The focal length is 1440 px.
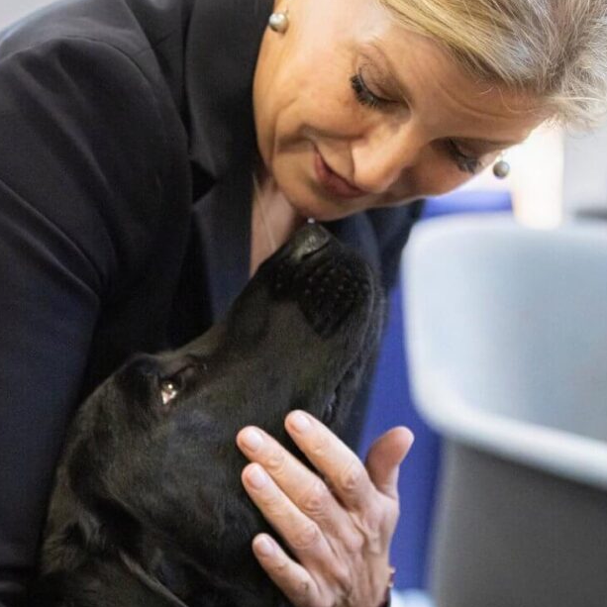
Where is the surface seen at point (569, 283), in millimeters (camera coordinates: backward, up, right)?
(-2378, 33, 440)

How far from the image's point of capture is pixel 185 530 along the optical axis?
1158 mm

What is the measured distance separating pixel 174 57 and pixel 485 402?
116 centimetres

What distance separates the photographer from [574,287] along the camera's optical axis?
7.81ft

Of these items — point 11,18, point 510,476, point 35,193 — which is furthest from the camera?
point 11,18

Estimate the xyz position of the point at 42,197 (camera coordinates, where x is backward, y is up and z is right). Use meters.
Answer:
(-1.06, 0.08, -0.19)

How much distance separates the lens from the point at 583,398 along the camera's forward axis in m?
2.39

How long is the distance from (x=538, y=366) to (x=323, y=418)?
1.19 metres

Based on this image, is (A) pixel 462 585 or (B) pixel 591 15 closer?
(B) pixel 591 15

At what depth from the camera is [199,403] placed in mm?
1201

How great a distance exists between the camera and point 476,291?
2286mm

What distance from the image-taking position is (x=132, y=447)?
117 centimetres

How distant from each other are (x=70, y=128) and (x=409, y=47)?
0.26 metres

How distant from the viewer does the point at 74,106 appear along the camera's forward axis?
1.09 m

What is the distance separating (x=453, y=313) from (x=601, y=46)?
1091 mm

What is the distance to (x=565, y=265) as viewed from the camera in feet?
7.80

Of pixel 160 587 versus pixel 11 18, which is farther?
pixel 11 18

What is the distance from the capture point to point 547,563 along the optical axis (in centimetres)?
206

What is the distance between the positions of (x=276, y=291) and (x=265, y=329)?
1.4 inches

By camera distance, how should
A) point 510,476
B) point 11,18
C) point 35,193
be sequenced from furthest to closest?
point 11,18 → point 510,476 → point 35,193

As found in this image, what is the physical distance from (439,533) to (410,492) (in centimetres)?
55

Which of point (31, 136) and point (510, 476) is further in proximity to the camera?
point (510, 476)

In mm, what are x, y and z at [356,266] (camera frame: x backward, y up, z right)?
(-1242, 32, 46)
